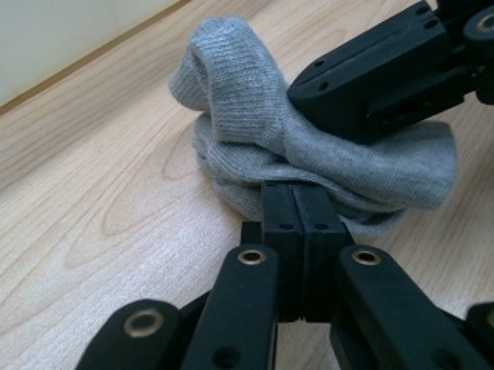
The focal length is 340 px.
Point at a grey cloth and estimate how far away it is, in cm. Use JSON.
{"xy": [260, 144], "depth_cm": 8.9}
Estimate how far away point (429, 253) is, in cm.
11.1
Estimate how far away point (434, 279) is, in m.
0.106
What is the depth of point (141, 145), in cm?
13.7
